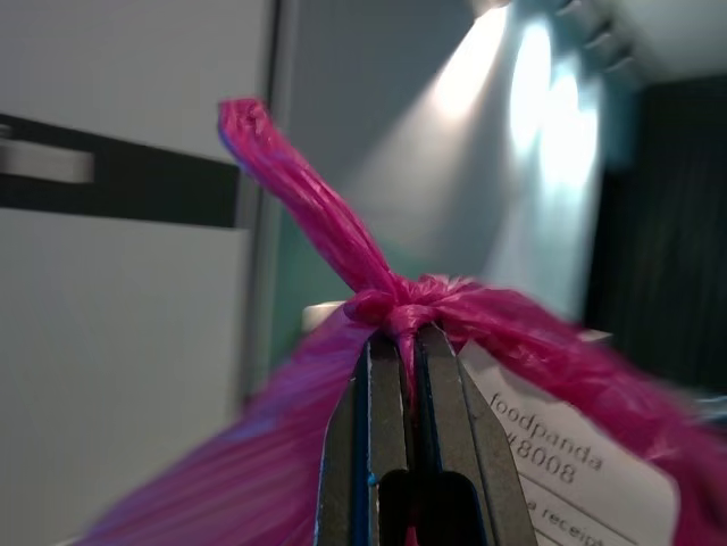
The distance from the camera to pixel 479,372 comes out to 11.3 cm.
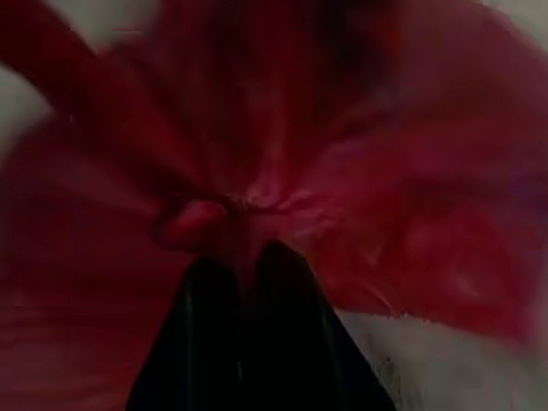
The distance from the camera to the red plastic bag at 316,133 comes out to 13.0 cm.
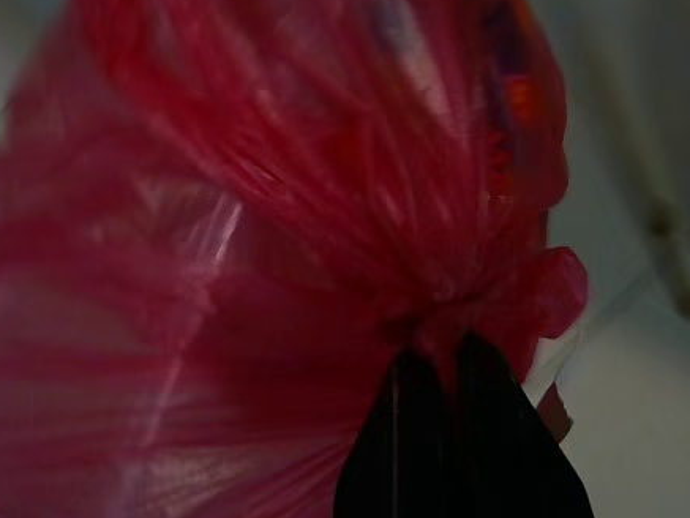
The distance from the camera to the red trash bag at 247,283 comes out to 12.3 cm.
